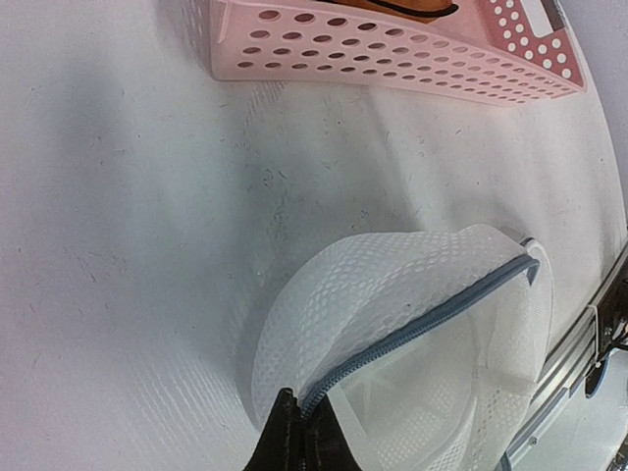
Q1. What is the distance between the camera and the surface at 484,167 in mm? Leave out the unit.
A1. 245

Q2. Tell me the distance from the viewpoint to the surface at 117,205. [mm] Leave out the unit.
A2. 153

Q3. Depth estimate for the surface at 272,443, please. [mm] Leave out the unit.
A3. 64

Q4. I want to know how far the surface at 107,285 is from the camera. [mm] Leave out the unit.
A4. 150

Q5. What distance is the surface at 250,168 from the camera at in mm? Leave out the unit.
A5. 179

Q6. Tell me the distance from the viewpoint to the surface at 145,128. [mm] Leave out the unit.
A6. 159

Q7. The surface at 86,221 — depth in mm? Leave out the unit.
A7. 147

Q8. What is the Euclidean distance between the surface at 145,128 and the surface at 250,168 in mm? Leave out the unit.
A8. 62

